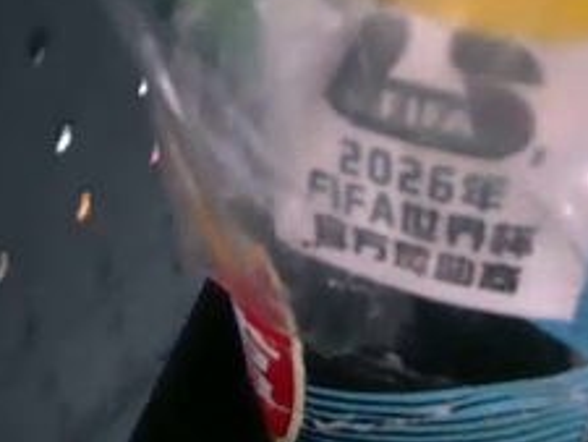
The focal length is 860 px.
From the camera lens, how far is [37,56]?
6.87 inches

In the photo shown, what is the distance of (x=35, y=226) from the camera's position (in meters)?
0.202

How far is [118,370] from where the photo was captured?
268 mm

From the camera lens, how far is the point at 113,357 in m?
0.262

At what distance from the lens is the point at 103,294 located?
0.785 feet

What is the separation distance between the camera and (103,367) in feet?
0.851
